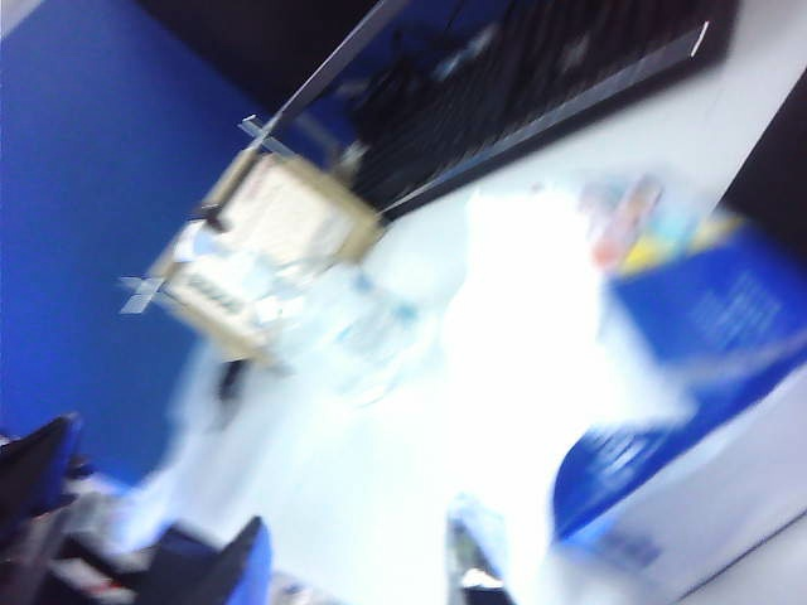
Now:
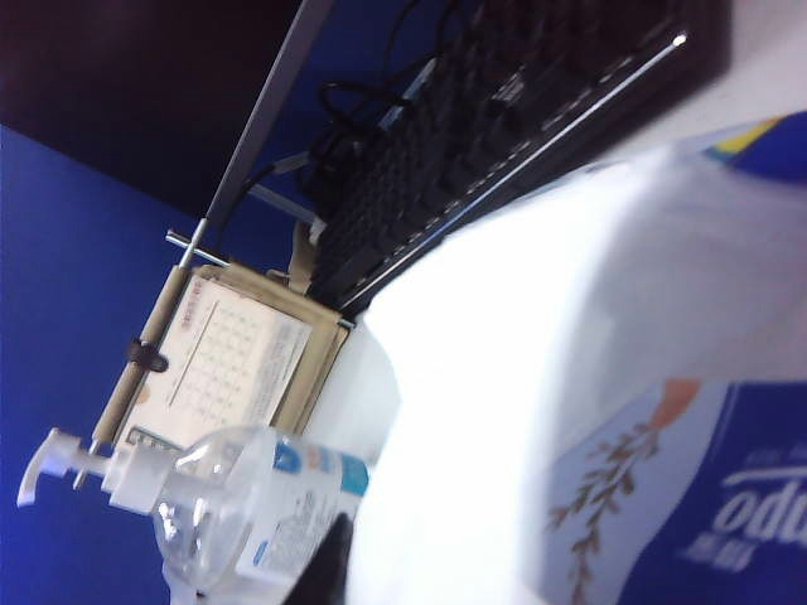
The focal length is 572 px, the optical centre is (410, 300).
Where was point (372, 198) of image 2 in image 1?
[430, 123]
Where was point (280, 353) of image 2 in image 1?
[326, 237]
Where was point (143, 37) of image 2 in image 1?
out of view
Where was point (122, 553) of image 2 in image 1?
[139, 394]
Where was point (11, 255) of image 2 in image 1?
[80, 117]
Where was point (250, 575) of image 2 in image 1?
[328, 352]
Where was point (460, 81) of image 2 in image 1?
[530, 40]
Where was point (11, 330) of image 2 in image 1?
[71, 183]
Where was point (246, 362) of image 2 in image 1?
[298, 238]
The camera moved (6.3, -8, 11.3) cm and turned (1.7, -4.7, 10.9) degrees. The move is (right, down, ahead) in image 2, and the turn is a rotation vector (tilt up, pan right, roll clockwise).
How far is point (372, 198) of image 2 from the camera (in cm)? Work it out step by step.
Same point in image 1: (430, 123)
Lens distortion: small
Corrected for the turn = (430, 123) rotated by (-1.7, 4.7, -10.9) degrees = (444, 136)
Parallax in x = 444 - 372 = 72 px
Pixels from centre = 444 - 410 = 34 px
Depth = (focal length * move right - pixels from centre * move ahead) / parallax = (572 * 6.3 - 34 * 11.3) / 72 = (3603.6 - 384.2) / 72 = 3219.4 / 72 = 44.7 cm
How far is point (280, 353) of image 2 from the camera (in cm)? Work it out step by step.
Same point in image 1: (326, 237)
Lens distortion: small
Corrected for the turn = (326, 237) rotated by (-1.7, 4.7, -10.9) degrees = (365, 267)
Parallax in y = 267 - 353 = -86 px
Pixels from centre = 267 - 300 = -33 px
Depth = (focal length * move down - pixels from centre * move ahead) / parallax = (572 * (-8) - (-33) * 11.3) / (-86) = (-4576 - (-372.9)) / (-86) = -4203.1 / (-86) = 48.9 cm
